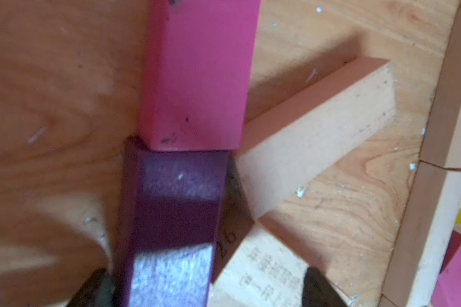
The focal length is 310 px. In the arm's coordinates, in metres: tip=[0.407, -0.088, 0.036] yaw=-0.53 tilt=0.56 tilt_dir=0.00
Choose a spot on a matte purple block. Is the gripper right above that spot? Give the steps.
Matte purple block: at (169, 225)
Spot straight below the gripper: (201, 275)
Gap right in the picture: about -0.010 m
Gap up in the picture: about 0.019 m
Picture right, in the arm's axes = (cos(yaw), sin(yaw)) = (cos(-0.53), sin(-0.53)) = (0.863, -0.506)
Picture up, in the arm's axes = (-sin(yaw), cos(yaw)) = (0.506, 0.863)
Move = gap right * picture right + gap up * picture up = -0.010 * (0.863, -0.506) + 0.019 * (0.506, 0.863) = (0.001, 0.021) m
Target = tip + move = (0.407, -0.088) + (0.001, 0.021) = (0.408, -0.067) m
Distance to move = sqrt(0.001^2 + 0.021^2) = 0.021 m
Lined up (within 0.02 m)? 0.021 >= 0.02, so no
